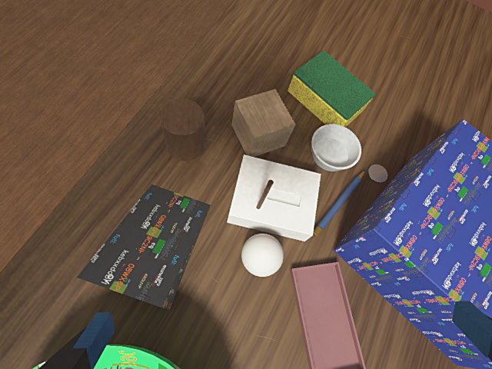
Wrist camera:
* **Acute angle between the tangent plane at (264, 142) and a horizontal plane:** 90 deg
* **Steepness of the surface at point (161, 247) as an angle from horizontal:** 31 deg
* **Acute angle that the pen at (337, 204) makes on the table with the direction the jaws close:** 48 deg
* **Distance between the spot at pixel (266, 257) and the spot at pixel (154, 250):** 0.106 m
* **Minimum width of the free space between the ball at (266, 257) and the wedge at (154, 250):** 0.049 m
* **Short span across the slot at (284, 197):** 0.014 m
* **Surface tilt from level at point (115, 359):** 61 deg
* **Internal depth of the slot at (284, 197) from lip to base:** 0.003 m
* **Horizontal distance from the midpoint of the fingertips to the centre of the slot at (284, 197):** 0.134 m
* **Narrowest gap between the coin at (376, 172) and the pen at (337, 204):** 0.006 m
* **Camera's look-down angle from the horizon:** 66 deg
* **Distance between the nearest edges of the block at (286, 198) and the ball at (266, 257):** 0.009 m
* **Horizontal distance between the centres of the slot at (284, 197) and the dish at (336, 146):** 0.101 m
